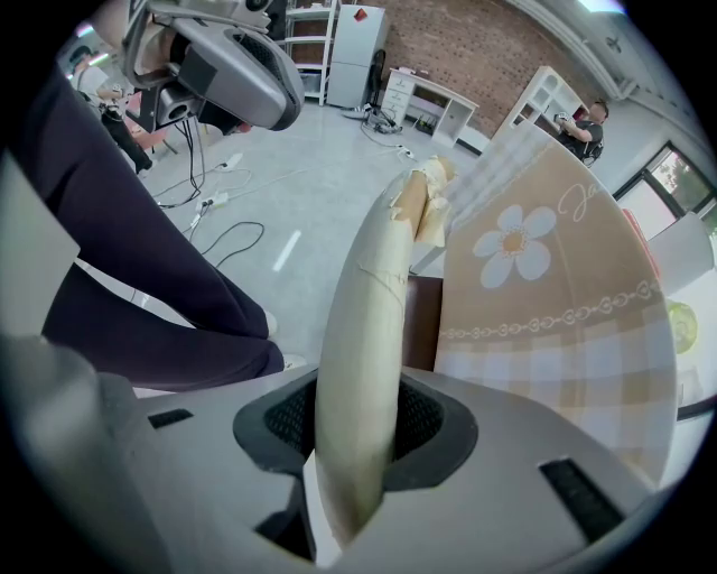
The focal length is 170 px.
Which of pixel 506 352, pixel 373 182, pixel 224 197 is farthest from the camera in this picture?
pixel 373 182

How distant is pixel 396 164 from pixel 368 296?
5.587ft

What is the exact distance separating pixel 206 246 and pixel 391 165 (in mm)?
1518

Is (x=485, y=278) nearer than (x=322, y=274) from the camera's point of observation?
Yes

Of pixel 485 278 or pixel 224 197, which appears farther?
pixel 224 197

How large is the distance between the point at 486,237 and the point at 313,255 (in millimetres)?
723

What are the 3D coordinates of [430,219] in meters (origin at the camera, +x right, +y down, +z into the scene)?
(0.047, -0.043, 0.103)

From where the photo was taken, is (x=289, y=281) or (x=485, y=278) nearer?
(x=485, y=278)

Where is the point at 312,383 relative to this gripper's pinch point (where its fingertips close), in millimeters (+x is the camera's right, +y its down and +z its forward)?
(-19, 1, -25)

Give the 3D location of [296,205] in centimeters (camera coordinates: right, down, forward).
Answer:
(-37.8, -46.8, 91.1)

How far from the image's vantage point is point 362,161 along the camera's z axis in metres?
1.232

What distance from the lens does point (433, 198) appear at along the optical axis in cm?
10.6

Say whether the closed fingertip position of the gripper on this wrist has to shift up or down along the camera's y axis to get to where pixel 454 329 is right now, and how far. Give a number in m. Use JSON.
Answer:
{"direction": "down", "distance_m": 0.040}

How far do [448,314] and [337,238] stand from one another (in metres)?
0.706

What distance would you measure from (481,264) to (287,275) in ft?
2.432

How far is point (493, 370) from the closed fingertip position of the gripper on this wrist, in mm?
246

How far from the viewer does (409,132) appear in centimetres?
177.1

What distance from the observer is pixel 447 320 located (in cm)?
34.4

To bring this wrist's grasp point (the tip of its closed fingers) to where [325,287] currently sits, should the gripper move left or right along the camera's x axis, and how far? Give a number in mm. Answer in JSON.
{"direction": "left", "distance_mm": 153}

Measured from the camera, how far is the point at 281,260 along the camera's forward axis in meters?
0.768

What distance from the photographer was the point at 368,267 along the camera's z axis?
82mm

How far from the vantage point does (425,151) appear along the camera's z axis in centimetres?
159.6

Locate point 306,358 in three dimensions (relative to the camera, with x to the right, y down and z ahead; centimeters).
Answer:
(-21.9, 30.2, 63.7)

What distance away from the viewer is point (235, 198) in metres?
0.835

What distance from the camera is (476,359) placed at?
240 millimetres

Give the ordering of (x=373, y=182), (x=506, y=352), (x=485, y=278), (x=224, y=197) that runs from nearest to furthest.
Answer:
(x=506, y=352), (x=485, y=278), (x=224, y=197), (x=373, y=182)

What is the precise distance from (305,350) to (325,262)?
0.418 metres
